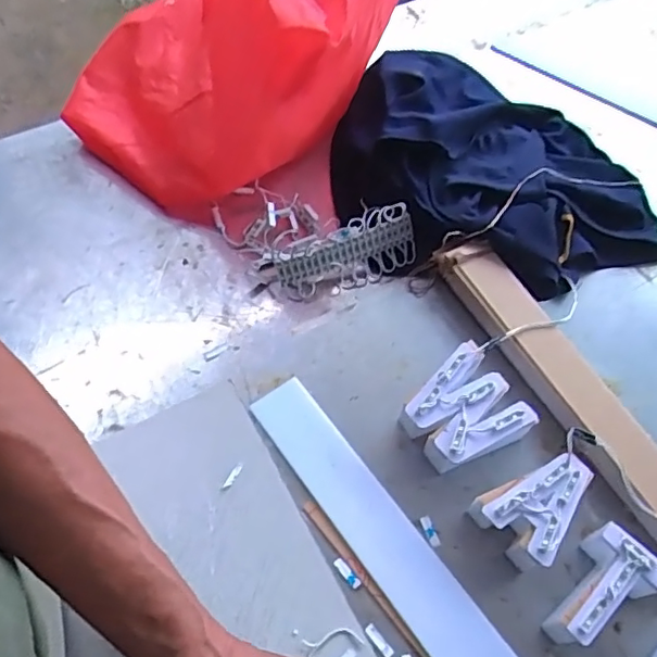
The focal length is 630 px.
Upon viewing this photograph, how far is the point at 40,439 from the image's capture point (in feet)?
1.07

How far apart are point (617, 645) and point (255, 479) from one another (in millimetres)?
296

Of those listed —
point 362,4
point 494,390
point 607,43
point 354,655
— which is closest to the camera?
point 354,655

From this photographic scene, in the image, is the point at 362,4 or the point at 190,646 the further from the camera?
the point at 362,4

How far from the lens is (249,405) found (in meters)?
0.54

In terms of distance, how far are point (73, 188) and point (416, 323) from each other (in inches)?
15.06

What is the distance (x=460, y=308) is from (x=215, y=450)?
0.26 m

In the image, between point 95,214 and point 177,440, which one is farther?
point 95,214

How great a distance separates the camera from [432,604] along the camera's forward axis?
0.47 meters

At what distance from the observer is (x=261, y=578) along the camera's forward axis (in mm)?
470

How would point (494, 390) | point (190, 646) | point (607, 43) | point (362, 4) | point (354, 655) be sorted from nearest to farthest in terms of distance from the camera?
point (190, 646), point (354, 655), point (494, 390), point (362, 4), point (607, 43)

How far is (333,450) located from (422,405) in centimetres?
8.7

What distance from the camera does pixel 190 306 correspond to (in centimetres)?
58.8

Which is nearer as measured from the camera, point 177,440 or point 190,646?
point 190,646

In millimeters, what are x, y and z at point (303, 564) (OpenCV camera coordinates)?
(-19, 179, 477)

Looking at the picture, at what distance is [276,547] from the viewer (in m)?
0.48

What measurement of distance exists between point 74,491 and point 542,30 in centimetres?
79.7

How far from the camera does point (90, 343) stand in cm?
57.0

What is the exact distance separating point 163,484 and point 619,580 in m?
0.34

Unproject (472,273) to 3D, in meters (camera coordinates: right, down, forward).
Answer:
(0.134, -0.051, 0.582)

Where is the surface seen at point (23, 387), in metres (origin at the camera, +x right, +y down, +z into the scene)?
(-0.163, 0.031, 0.335)

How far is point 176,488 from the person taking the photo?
498 millimetres

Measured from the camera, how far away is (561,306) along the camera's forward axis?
611mm
